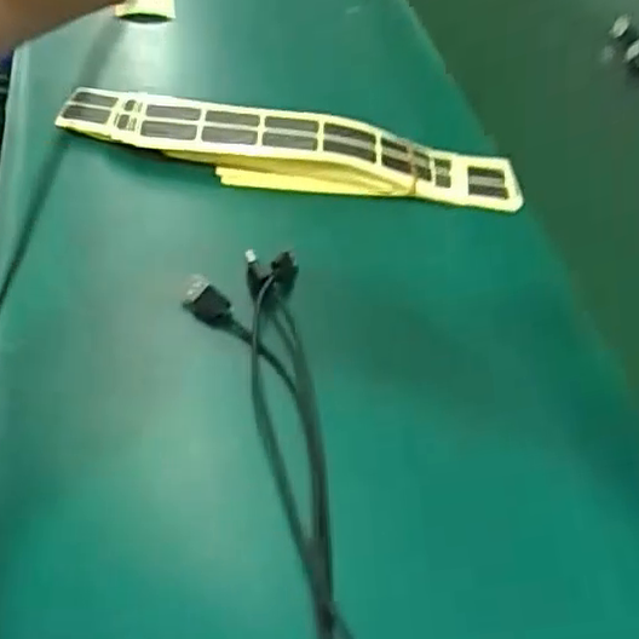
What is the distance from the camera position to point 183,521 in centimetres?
37.6

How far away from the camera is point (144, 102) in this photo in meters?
0.530

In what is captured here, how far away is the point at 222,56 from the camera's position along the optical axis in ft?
2.533

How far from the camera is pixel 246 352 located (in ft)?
1.355

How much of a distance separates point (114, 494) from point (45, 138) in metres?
0.246

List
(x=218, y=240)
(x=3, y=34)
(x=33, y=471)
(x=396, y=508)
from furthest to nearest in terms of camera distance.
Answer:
1. (x=218, y=240)
2. (x=396, y=508)
3. (x=33, y=471)
4. (x=3, y=34)

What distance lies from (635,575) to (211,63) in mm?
604

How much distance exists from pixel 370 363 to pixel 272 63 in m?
0.449

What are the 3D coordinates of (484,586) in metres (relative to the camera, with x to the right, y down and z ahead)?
(0.086, 0.142, 0.411)

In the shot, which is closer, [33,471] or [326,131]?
[33,471]

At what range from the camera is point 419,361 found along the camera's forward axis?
44.3cm

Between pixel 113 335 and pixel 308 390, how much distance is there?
4.38 inches

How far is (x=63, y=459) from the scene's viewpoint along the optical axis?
0.371m

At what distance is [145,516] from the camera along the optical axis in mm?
377

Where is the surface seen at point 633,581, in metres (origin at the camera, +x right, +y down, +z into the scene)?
(0.162, 0.137, 0.410)

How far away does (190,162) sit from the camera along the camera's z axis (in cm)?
52.0

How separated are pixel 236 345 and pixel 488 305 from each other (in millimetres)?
151

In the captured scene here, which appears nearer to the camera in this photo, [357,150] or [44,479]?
[44,479]

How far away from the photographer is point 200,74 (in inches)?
31.37

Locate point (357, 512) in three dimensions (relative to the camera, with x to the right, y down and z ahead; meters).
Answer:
(0.019, 0.104, 0.411)

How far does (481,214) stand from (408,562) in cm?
23.6

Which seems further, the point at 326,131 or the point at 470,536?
the point at 326,131

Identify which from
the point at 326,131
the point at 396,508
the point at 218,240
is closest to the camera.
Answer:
the point at 396,508
